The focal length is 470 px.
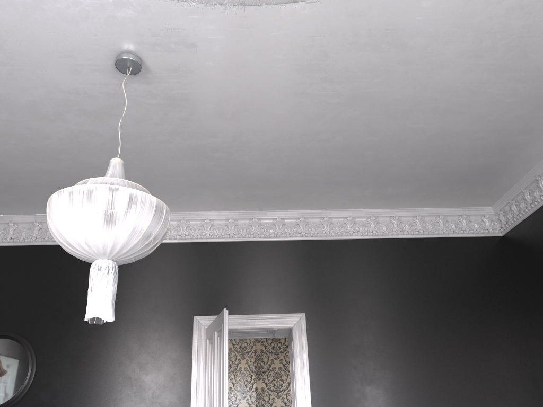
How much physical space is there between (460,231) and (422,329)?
150 centimetres

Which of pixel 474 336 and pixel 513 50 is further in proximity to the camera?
pixel 474 336

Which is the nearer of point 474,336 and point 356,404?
point 356,404

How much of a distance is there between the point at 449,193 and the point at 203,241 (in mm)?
3276

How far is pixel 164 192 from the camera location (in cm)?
577

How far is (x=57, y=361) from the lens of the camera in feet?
18.3

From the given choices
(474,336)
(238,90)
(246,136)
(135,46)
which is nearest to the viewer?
(135,46)

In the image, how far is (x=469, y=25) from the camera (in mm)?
3498

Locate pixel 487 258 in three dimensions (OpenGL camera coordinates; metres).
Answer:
(2.90, -0.61, -6.33)

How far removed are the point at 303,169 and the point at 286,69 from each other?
1669 mm

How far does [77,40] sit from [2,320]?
3.90m

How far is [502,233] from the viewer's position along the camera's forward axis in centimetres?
643

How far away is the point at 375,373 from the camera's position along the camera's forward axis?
18.5ft

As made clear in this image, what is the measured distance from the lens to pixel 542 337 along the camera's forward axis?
5634 mm

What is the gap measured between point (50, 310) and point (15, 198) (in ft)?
4.72

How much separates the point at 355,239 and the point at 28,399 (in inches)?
174

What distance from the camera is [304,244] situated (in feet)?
20.7

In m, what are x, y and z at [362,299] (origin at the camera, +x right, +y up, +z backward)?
(1.17, -1.11, -6.03)

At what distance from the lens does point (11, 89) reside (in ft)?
13.0

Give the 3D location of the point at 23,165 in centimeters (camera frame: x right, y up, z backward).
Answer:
(-268, 52, -506)

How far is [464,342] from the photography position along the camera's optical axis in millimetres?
5848

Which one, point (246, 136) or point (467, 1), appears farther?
point (246, 136)

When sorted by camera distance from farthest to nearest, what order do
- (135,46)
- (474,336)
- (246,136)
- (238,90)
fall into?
(474,336) > (246,136) > (238,90) > (135,46)
